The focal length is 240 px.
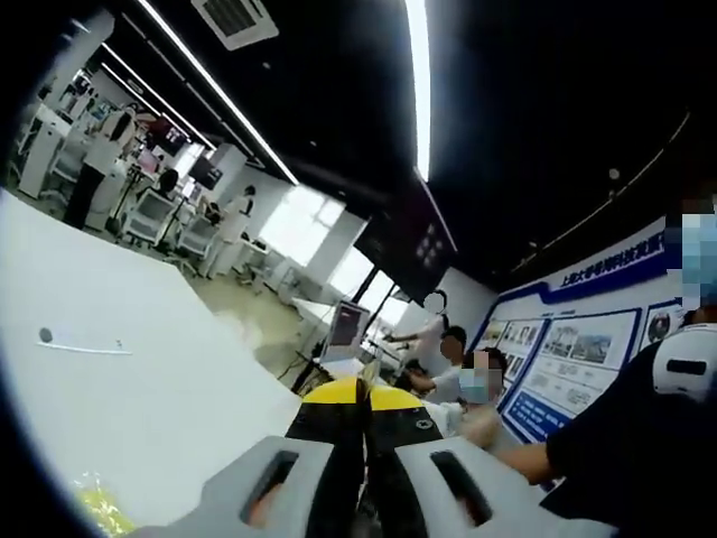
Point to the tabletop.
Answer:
(136,382)

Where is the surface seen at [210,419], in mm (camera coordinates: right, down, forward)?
(-316, 312, 340)

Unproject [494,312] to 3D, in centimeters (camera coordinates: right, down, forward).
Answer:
(237.2, 78.0, 375.6)

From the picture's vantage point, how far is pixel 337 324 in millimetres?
834

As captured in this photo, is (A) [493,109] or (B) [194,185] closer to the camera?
(A) [493,109]

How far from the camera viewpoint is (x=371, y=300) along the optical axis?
15.323 feet

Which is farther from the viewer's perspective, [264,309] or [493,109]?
[264,309]

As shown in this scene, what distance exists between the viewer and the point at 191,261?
2.98 meters

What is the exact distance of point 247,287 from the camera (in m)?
4.09

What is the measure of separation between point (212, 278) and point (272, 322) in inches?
47.94

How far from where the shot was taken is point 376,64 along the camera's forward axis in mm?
1651

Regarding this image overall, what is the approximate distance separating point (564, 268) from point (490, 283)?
2220 mm

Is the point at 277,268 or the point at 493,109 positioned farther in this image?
the point at 277,268

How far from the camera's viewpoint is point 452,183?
2682 mm

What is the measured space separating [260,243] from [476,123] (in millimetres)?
4385

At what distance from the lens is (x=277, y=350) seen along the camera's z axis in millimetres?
2595

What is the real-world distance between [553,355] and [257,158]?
714.8cm

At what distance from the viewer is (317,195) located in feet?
18.13
